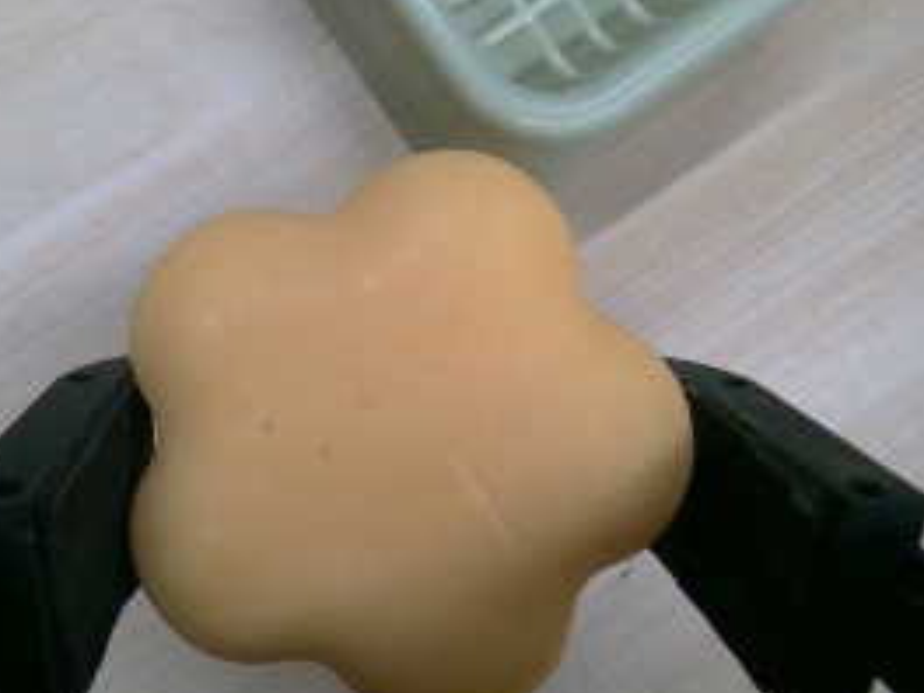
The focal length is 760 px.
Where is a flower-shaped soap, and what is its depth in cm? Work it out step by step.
Pixel: (425, 453)
Edge pixels: (225, 218), (545, 678)
Apparent size = √((545 - 225)² + (678 - 218)²) = 560 px
Real size ≈ 6.1 cm
Distance from the camera = focal length × real size / apparent size = 760 × 6.1 / 560 = 8.3 cm
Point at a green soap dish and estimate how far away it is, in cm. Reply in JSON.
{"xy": [439, 57], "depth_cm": 12.3}
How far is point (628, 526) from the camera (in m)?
0.080
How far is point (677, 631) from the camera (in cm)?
15.6
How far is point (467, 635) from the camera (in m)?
0.078
